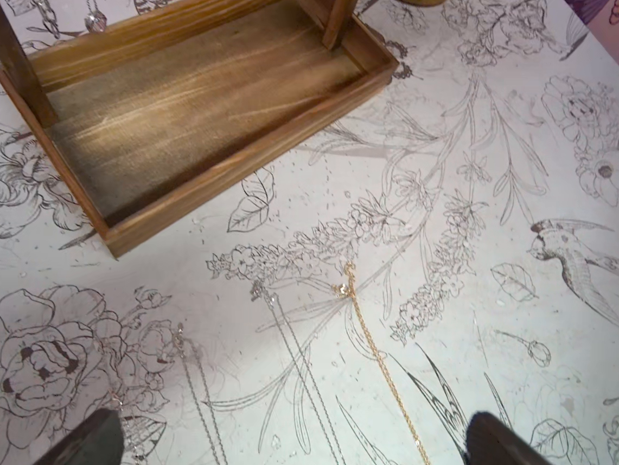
Question: Camera-to-spot at pixel (385, 266) range, in inches?
Answer: 12.5 inches or so.

Question: I need to know: is the table near (524, 161) over 8.3 inches from the camera? Answer yes or no.
Answer: yes

Question: How much distance separates the camera from the spot at pixel (154, 164), in inches?
Answer: 11.4 inches, roughly.

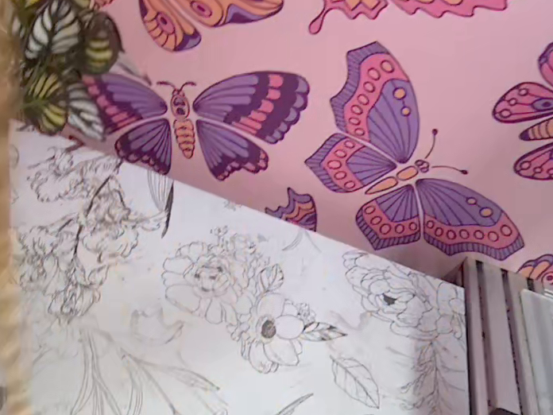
Question: Camera-to-spot at pixel (290, 195) range, in inches?
Answer: 28.3 inches or so.

Question: I need to know: is the spot at pixel (79, 335) over 50 inches from the camera? Answer yes or no.
Answer: no

Question: How much distance separates the camera from the spot at pixel (176, 292), in inches?
Answer: 21.5 inches, roughly.

